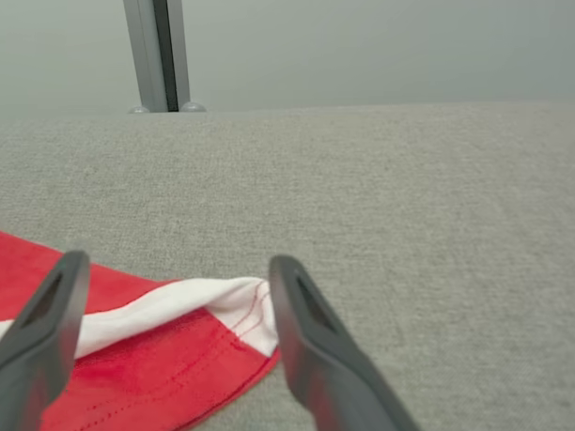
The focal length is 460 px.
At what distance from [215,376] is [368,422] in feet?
0.284

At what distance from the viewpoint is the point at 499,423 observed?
14.7 cm

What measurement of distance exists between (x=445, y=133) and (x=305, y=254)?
0.153 m

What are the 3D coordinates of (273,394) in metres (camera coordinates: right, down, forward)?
(-0.004, 0.057, 0.147)

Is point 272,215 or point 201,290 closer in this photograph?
point 201,290

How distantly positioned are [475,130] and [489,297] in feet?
0.510

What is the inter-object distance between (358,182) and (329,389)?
18.4 centimetres

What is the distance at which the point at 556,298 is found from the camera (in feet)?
0.629

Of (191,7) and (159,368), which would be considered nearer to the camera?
(159,368)

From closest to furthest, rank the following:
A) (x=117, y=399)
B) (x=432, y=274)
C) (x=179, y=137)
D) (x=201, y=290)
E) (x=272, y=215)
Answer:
(x=117, y=399) → (x=201, y=290) → (x=432, y=274) → (x=272, y=215) → (x=179, y=137)

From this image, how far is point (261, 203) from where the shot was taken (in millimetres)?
234

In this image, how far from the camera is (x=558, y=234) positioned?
22.4 cm

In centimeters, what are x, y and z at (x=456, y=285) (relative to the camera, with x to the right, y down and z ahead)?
(6.3, 2.7, 19.3)

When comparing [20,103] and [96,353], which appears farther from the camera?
[20,103]

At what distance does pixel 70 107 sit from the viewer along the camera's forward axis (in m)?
0.618

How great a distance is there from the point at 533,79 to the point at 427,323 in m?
0.576

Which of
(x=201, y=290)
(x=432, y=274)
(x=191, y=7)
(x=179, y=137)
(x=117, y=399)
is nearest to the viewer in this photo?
(x=117, y=399)

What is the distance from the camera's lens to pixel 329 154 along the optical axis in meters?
0.282

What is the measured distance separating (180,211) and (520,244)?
14.9 cm

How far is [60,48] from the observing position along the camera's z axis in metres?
0.577

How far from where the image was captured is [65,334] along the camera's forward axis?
3.10 inches

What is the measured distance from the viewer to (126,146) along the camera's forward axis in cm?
29.0

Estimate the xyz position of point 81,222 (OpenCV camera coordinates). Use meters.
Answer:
(-0.102, 0.003, 0.216)
